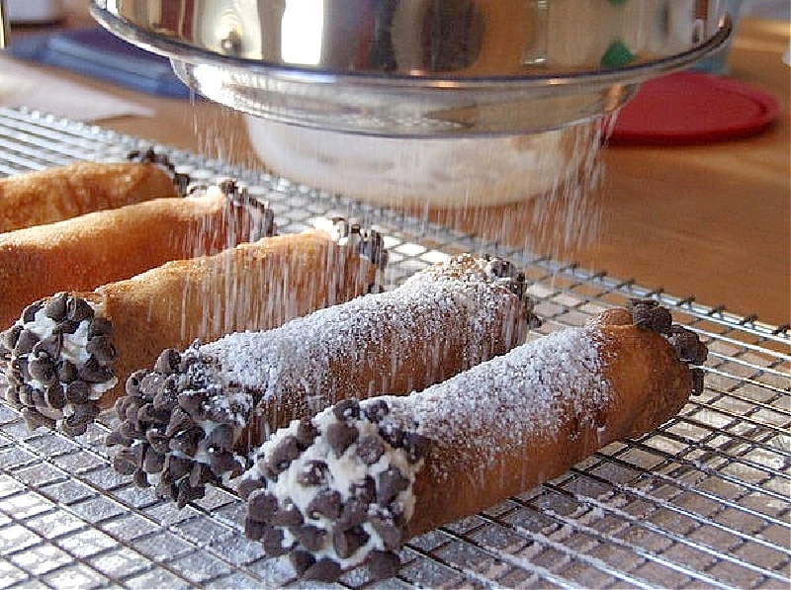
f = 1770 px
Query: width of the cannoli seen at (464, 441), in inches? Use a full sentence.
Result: The physical width of the cannoli seen at (464, 441) comes out to 1.2 in.
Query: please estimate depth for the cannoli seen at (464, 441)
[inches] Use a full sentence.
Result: The cannoli seen at (464, 441) is at a depth of 17.1 in.
